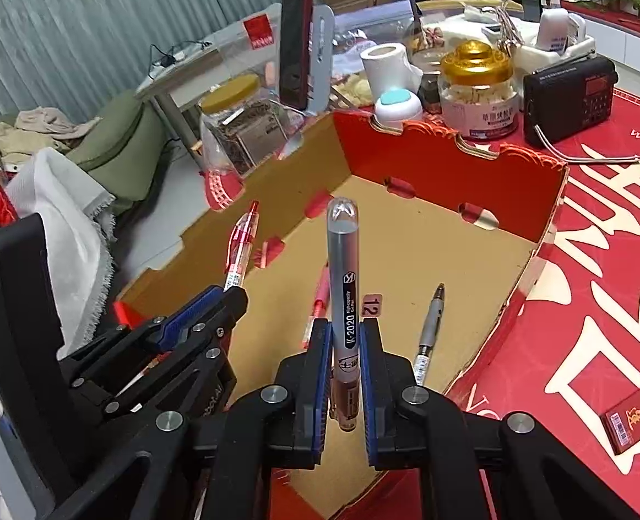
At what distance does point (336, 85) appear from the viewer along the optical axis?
0.479 meters

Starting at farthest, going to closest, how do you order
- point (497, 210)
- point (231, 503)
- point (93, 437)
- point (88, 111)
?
1. point (88, 111)
2. point (497, 210)
3. point (93, 437)
4. point (231, 503)

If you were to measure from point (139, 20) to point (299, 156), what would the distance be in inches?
79.98

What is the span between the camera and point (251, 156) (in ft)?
1.735

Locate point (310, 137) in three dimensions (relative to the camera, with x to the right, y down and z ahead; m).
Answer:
(-0.011, -0.124, 0.331)

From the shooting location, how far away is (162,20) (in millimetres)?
1504

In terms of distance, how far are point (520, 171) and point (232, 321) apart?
22.3 centimetres

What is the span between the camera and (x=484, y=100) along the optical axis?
31.8cm

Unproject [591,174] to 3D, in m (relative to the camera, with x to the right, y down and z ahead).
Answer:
(0.288, -0.088, 0.268)

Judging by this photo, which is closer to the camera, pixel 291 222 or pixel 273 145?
pixel 291 222

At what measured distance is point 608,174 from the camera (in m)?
0.258

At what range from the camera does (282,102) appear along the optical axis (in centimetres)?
42.8

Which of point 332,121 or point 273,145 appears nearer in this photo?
point 332,121

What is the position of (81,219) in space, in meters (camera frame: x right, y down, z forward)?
(-0.792, -0.120, 0.917)

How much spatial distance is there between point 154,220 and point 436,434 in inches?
63.10

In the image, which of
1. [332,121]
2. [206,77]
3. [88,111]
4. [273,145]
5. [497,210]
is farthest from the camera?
[88,111]

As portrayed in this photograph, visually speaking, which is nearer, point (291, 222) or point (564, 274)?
point (564, 274)

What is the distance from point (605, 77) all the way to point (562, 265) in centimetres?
26.6

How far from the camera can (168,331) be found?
17.0 centimetres

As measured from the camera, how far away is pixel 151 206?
1542mm

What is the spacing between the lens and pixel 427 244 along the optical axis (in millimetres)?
292

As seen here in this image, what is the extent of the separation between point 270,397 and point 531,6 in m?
2.245

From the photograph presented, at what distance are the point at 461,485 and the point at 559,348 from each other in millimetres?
207
